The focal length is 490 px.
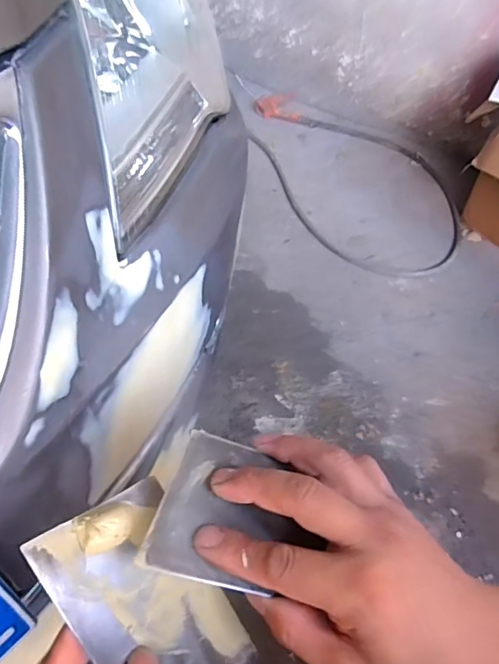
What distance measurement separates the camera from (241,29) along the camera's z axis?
185.6 cm

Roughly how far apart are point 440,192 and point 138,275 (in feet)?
4.172

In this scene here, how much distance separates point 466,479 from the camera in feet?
2.916

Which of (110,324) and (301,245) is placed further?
(301,245)

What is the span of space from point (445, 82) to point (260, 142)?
1.816ft

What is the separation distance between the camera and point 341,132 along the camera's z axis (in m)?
1.591

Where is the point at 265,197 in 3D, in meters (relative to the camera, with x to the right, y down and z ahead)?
(0.044, -0.367, 1.368)

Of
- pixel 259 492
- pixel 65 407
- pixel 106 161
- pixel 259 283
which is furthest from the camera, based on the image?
pixel 259 283

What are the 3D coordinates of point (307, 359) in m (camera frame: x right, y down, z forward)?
(0.120, 0.059, 1.026)

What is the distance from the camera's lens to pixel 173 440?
1.996 feet

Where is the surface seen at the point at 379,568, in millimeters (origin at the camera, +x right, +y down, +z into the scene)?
(57, 104, 212)

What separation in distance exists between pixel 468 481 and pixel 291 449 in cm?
74.8

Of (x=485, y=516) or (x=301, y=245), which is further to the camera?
(x=301, y=245)

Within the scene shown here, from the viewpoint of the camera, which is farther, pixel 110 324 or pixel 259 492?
pixel 110 324

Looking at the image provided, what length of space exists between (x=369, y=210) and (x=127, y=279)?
1138 mm

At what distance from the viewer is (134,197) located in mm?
389

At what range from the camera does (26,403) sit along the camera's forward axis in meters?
0.301

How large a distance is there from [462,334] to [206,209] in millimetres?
829

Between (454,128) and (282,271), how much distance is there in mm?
756

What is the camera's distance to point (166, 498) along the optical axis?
24.8cm

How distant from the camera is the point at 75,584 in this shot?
0.228 m

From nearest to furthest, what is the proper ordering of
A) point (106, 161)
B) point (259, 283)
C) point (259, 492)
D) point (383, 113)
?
point (259, 492)
point (106, 161)
point (259, 283)
point (383, 113)

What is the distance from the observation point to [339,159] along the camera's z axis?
151.2 cm
